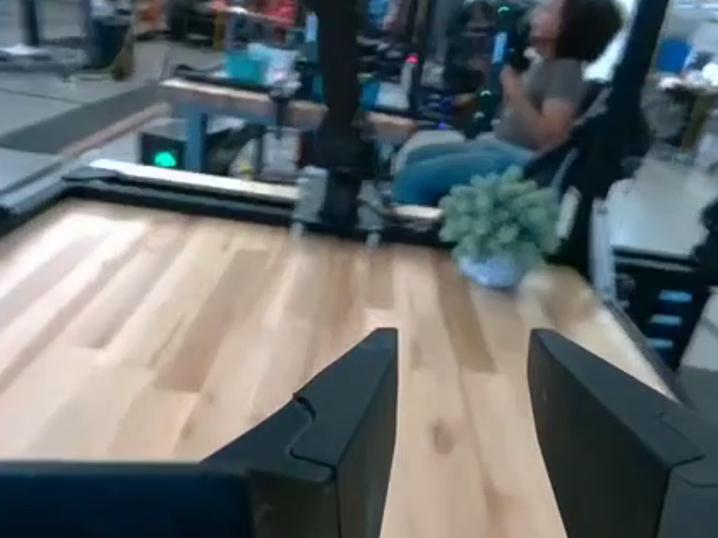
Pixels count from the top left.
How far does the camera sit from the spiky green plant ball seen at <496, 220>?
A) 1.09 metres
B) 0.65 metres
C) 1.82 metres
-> B
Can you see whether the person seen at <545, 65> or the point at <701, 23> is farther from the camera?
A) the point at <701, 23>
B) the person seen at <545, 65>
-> A
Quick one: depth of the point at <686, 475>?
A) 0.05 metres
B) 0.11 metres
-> A
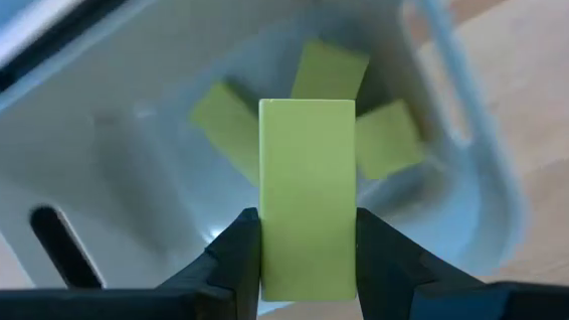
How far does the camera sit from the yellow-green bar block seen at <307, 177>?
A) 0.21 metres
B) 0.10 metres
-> B
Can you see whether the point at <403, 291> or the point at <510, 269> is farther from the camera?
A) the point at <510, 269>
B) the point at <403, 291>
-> A
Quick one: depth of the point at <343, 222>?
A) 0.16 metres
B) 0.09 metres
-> B
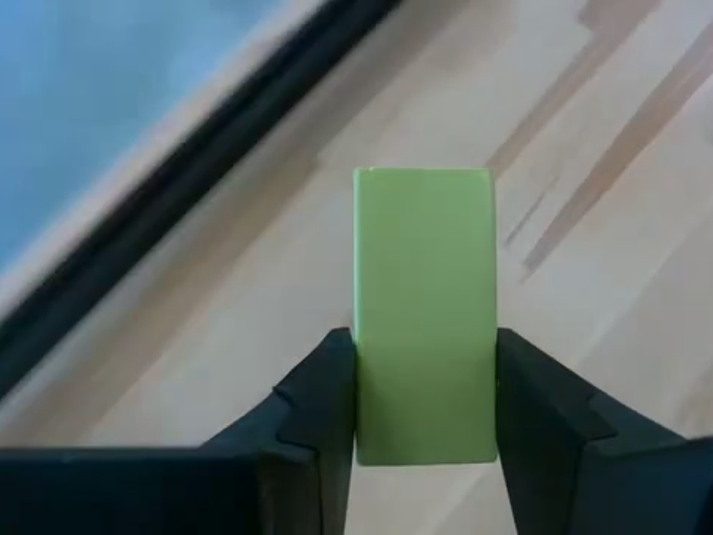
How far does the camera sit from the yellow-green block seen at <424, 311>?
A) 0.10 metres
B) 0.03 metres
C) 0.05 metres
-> A
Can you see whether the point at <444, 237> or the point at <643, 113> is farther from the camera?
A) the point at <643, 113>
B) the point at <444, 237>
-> A
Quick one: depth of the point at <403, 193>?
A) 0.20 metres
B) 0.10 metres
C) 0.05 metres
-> B
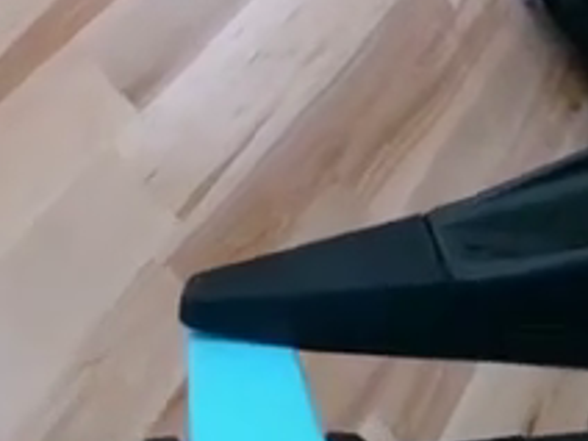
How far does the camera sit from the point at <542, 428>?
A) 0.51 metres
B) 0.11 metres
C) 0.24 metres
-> A
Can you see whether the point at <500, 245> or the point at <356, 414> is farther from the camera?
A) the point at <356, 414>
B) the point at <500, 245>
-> A
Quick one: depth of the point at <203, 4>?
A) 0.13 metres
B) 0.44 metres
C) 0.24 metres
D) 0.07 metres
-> B
